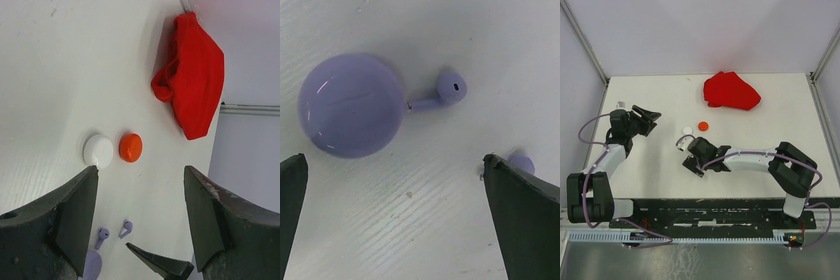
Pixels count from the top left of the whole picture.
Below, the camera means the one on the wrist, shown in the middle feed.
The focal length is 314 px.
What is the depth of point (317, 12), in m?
0.142
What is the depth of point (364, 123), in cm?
14.3
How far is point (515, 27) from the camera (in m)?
0.167
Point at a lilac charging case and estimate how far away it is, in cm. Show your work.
Pixel: (352, 105)
Opposite edges: (351, 54), (351, 157)
Apparent size = 157 - 54 = 103 px
Physical size ≈ 4.8 cm
Distance = focal length · physical size / apparent size = 314 · 4.8 / 103 = 14.6 cm
